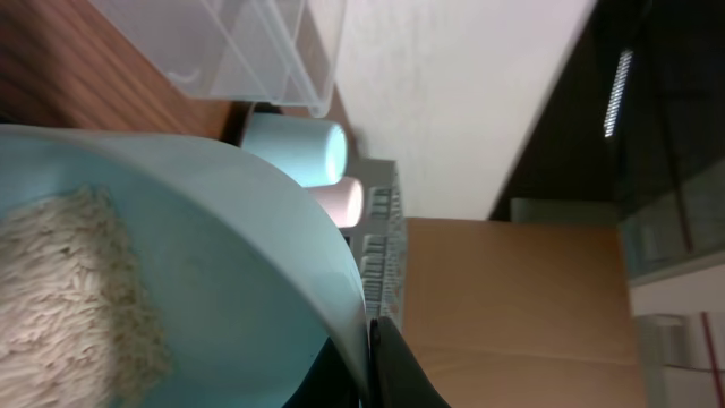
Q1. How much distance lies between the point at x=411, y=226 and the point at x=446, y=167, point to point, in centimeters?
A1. The distance is about 44.7 centimeters.

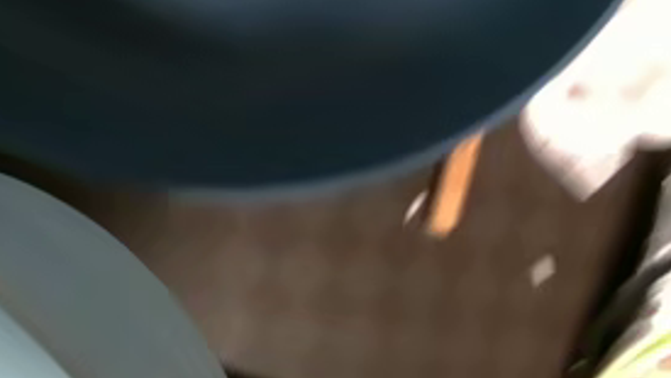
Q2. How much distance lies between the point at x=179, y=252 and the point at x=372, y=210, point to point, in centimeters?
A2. The distance is about 5.2 centimeters.

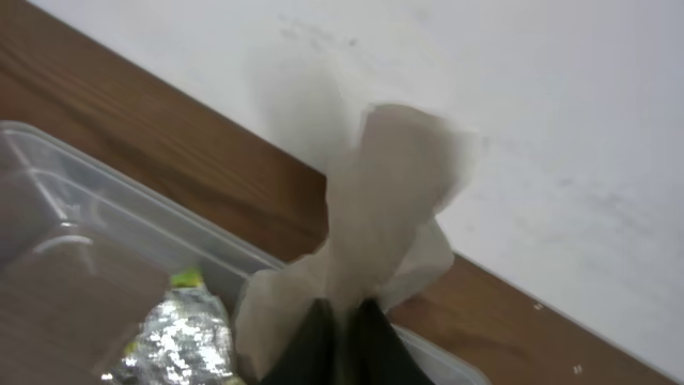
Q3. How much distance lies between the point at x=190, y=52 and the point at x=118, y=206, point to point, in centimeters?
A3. The distance is about 17.2 centimeters.

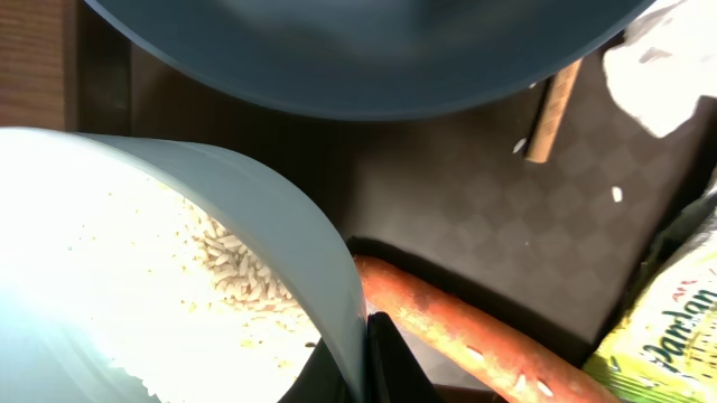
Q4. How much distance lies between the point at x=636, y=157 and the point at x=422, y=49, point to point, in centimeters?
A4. The distance is about 9.7 centimeters.

